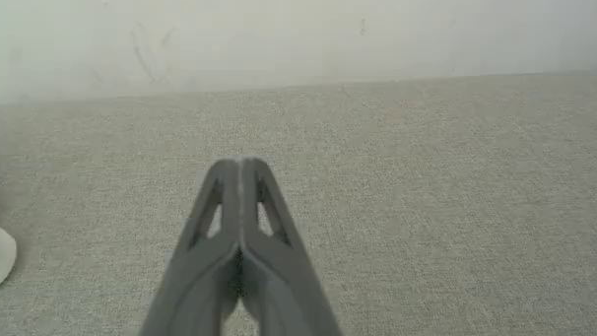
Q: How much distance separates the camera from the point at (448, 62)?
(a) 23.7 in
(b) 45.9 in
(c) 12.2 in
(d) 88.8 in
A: (a) 23.7 in
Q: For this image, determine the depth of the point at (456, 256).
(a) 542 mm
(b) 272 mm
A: (b) 272 mm
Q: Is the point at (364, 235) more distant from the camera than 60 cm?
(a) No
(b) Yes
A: (a) No
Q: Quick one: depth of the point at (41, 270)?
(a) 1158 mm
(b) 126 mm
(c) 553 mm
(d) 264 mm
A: (d) 264 mm
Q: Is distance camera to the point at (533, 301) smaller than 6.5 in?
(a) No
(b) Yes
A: (a) No
